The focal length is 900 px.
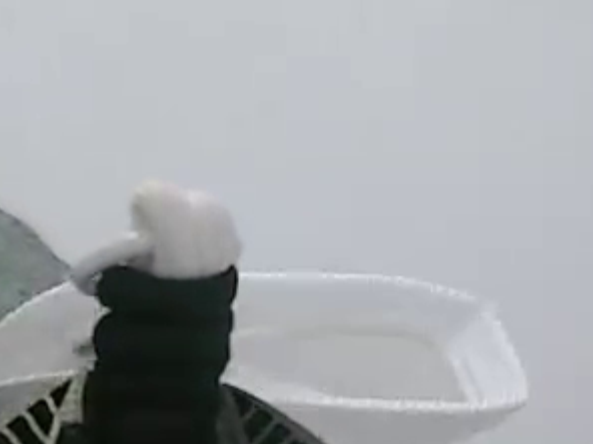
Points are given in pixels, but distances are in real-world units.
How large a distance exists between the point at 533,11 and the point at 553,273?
4.92 inches

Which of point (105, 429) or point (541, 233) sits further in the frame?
point (541, 233)

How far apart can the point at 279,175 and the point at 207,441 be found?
373 mm

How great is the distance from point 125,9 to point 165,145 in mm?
80

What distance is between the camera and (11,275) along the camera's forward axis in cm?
50.9

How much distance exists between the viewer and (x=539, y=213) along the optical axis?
44.7 centimetres

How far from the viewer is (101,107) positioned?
522 mm

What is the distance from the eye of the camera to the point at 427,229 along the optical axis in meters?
0.47

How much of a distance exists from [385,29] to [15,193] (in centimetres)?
25.6

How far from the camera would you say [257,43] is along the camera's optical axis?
0.48m

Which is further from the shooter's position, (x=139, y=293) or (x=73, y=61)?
(x=73, y=61)

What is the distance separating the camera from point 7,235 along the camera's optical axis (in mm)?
542

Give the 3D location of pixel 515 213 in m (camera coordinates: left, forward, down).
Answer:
(-0.106, 0.451, -0.004)

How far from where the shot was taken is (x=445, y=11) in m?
0.44

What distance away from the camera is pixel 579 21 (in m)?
0.42

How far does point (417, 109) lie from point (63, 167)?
220 mm

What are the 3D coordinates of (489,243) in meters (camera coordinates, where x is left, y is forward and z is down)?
(-0.095, 0.459, 0.010)

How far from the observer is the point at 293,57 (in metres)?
0.47

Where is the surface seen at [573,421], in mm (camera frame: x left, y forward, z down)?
(-136, 463, 98)

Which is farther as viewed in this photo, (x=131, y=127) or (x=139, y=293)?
(x=131, y=127)

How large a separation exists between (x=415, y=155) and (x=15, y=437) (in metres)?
0.37
